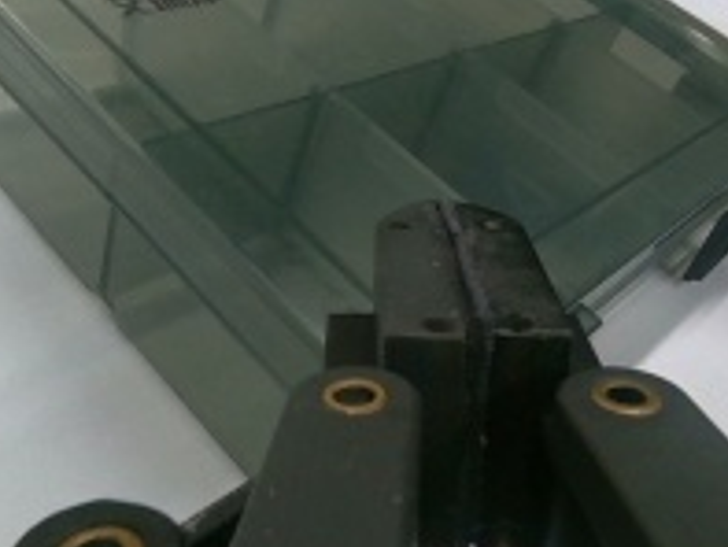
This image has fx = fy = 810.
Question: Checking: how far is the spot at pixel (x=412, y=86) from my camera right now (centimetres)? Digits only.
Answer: 18.7

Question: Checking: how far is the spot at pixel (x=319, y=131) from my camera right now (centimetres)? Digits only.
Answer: 16.4

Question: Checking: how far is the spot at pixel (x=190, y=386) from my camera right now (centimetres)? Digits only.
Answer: 14.6

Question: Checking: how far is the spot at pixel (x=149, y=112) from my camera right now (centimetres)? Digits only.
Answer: 14.0

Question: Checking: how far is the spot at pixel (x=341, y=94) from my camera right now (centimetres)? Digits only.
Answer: 16.7

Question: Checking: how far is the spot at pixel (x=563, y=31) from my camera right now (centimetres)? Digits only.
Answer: 22.9

